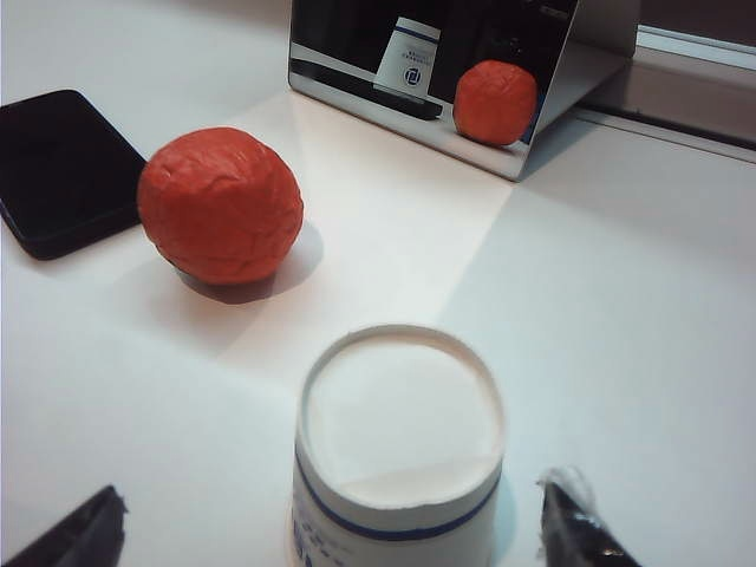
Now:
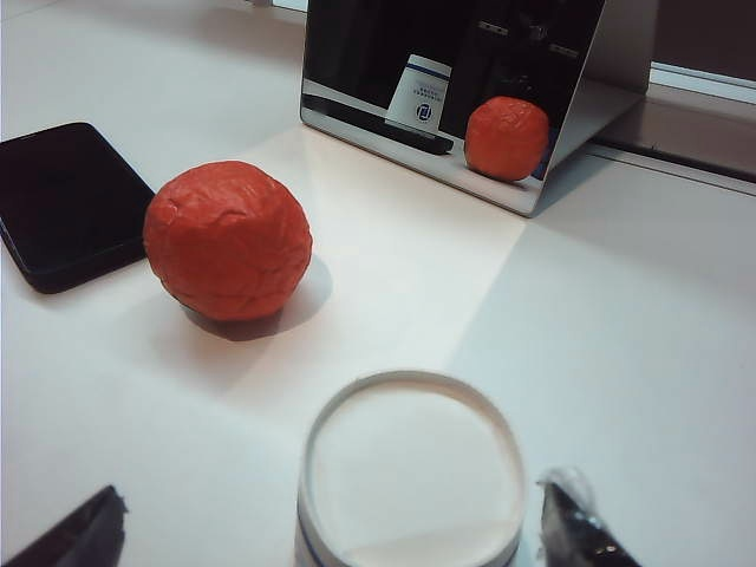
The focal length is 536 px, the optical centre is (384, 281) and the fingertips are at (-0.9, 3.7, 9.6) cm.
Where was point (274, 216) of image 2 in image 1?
[266, 181]
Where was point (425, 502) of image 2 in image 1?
[413, 441]
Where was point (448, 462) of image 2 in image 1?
[434, 406]
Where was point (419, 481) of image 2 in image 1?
[408, 423]
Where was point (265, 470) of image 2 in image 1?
[261, 422]
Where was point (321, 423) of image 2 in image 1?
[316, 373]
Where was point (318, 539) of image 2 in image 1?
[315, 475]
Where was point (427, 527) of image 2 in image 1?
[414, 463]
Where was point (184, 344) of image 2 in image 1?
[180, 307]
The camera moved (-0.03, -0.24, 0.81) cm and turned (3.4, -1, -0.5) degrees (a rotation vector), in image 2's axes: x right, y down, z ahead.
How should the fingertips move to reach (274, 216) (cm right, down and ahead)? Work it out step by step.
Match in image 1: (266, 181)
Lens distortion: small
Corrected for the turn = (266, 181) rotated by (-3.4, 1, 0.5) degrees = (278, 213)
Parallax in x = 278 - 274 = 4 px, too small to triangulate
Depth: about 23.2 cm
Right of the camera = (x - centre x) * depth / focal length = (274 - 384) * 23.2 / 536 = -4.8 cm
Down from the camera = (y - centre y) * depth / focal length = (216 - 281) * 23.2 / 536 = -2.8 cm
From the fingertips = (right, down, depth) - fingertips = (-4.8, -2.8, 23.2) - (-0.9, 3.7, 9.6) = (-3.9, -6.5, 13.6) cm
Between the fingers? no
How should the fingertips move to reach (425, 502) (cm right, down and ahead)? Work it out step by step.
Match in image 1: (413, 441)
Lens distortion: small
Corrected for the turn = (413, 441) rotated by (-3.4, 1, 0.5) degrees = (421, 477)
Parallax in y = 477 - 502 = -25 px
Pixels from centre = 477 - 281 = 196 px
Depth = (focal length * move down - pixels from centre * move ahead) / parallax = (536 * (-0.24) - 196 * 0.81) / (-25) = (-128.64 - 158.76) / (-25) = -287.4 / (-25) = 11.5 cm
Right of the camera = (x - centre x) * depth / focal length = (425 - 384) * 11.5 / 536 = 0.9 cm
Down from the camera = (y - centre y) * depth / focal length = (502 - 281) * 11.5 / 536 = 4.7 cm
From the fingertips = (right, down, depth) - fingertips = (0.9, 4.7, 11.5) - (-0.9, 3.7, 9.6) = (1.8, 1.0, 1.9) cm
Between the fingers? no
